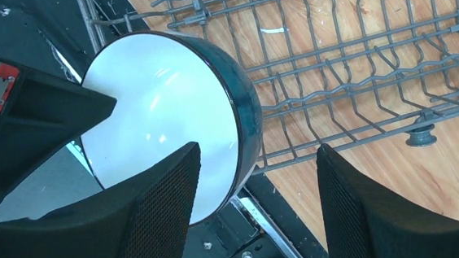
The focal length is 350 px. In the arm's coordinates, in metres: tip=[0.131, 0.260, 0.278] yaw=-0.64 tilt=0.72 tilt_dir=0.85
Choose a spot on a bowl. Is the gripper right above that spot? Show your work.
Bowl: pixel (181, 89)
Spot straight below the gripper: (255, 129)
Gap right in the picture ≈ -0.047 m
Gap up in the picture ≈ 0.016 m
Picture right, in the arm's axes = (cos(yaw), sin(yaw)) = (cos(-0.64), sin(-0.64)) = (0.802, -0.597)
Picture up, in the arm's axes = (-sin(yaw), cos(yaw)) = (0.597, 0.802)
Move = gap right * picture right + gap up * picture up = -0.047 * (0.802, -0.597) + 0.016 * (0.597, 0.802) = (-0.028, 0.041) m
Goal = tip + move = (0.131, 0.260) + (-0.028, 0.041) = (0.103, 0.301) m
Length of the move = sqrt((-0.028)^2 + 0.041^2) = 0.050 m
Lined up (within 0.02 m)? 0.050 >= 0.02, so no
